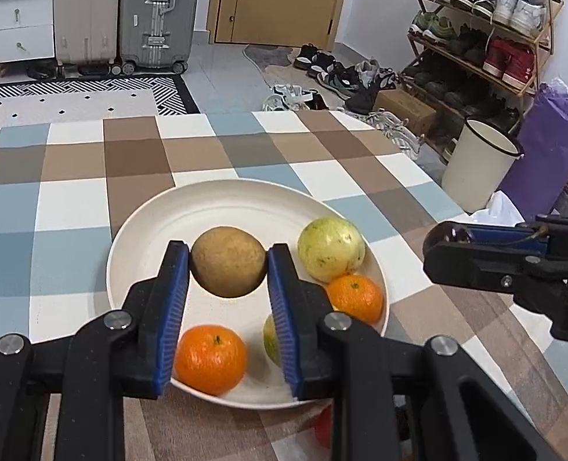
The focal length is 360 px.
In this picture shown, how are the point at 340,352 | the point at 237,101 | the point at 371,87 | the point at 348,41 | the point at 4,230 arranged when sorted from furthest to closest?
1. the point at 348,41
2. the point at 371,87
3. the point at 237,101
4. the point at 4,230
5. the point at 340,352

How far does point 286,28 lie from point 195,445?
2.646 meters

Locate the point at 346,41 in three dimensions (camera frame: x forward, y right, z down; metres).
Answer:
(2.603, 0.562, -1.514)

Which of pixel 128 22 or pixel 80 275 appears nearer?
pixel 80 275

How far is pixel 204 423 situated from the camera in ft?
0.696

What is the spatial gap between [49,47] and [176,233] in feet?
5.552

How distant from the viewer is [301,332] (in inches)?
3.25

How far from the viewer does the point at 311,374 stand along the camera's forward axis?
74 millimetres

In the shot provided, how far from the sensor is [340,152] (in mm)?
490

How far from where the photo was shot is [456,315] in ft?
1.088

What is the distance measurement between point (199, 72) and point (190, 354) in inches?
70.76

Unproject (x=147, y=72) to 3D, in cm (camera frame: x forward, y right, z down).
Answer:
(158.3, -68.8, -79.2)

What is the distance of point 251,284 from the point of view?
12.2cm

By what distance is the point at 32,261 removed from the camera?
0.804 ft

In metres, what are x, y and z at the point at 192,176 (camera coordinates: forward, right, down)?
(0.375, -0.098, -0.057)

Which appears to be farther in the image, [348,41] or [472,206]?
[348,41]

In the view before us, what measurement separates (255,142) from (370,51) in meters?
2.383

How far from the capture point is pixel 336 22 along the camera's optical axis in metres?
2.446

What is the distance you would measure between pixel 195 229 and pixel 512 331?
359mm

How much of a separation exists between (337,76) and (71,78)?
1.469 m

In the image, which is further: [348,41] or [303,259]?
[348,41]

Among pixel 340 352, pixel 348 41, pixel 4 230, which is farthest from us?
pixel 348 41

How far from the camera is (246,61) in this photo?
6.417 ft
